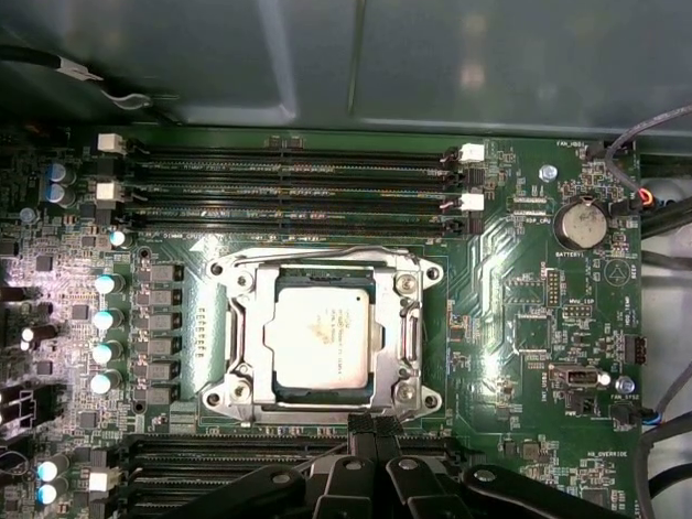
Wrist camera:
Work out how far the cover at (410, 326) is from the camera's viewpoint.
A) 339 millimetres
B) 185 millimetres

B

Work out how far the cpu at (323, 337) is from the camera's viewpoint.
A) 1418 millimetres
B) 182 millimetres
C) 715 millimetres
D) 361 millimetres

B

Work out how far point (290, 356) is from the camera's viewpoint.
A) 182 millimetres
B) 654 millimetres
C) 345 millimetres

A

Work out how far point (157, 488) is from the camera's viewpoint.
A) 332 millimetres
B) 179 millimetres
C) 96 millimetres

B

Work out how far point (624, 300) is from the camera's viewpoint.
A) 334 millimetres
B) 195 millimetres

B

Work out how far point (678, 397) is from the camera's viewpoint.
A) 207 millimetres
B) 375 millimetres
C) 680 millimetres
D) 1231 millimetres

A

